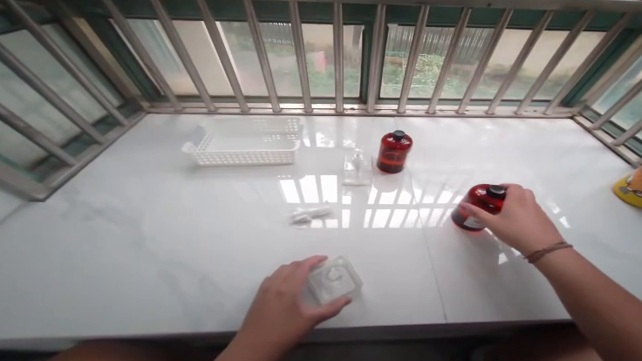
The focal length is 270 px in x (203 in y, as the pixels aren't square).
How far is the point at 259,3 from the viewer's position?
65.0cm

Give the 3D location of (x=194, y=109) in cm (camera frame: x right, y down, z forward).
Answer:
(-39.4, -29.7, 88.2)

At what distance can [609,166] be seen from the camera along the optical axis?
2.295 feet

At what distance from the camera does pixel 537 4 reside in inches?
17.51

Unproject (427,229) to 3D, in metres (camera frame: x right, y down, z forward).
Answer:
(0.216, 0.129, 0.545)

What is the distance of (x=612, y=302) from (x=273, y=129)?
0.72 metres

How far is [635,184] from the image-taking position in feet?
1.68

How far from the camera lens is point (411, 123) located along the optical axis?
0.82 m

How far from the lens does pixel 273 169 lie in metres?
0.70

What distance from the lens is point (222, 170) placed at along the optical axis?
717 millimetres

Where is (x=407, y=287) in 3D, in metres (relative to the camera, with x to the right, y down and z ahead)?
(0.146, 0.227, 0.475)

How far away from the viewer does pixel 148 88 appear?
0.89 meters

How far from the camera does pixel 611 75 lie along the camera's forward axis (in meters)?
0.62
